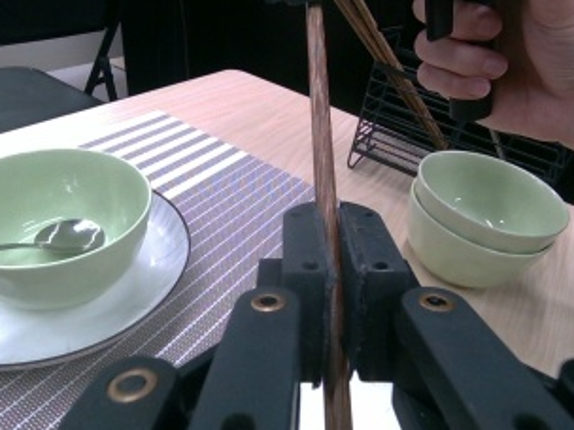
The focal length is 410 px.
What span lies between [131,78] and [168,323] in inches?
57.56

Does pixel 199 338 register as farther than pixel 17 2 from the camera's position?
No

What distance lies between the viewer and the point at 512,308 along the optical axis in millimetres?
349

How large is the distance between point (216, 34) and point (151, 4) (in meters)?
0.230

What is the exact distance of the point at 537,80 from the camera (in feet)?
0.727

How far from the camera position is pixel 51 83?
105.0 centimetres

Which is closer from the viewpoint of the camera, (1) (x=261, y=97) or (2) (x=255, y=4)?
(1) (x=261, y=97)

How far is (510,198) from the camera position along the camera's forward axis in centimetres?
37.5

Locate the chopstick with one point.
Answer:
(323,163)

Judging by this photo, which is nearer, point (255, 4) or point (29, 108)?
point (29, 108)

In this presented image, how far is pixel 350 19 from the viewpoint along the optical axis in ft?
1.260

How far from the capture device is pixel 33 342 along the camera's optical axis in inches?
9.80

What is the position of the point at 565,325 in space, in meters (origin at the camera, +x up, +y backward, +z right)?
(-0.094, -0.344, 0.236)

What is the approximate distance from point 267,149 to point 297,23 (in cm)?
93.5

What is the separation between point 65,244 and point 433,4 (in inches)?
10.33

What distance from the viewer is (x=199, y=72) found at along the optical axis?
1.589 m

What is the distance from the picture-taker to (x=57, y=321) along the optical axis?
10.49 inches

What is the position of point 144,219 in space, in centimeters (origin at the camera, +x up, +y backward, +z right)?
(-0.3, -25.5, -8.9)
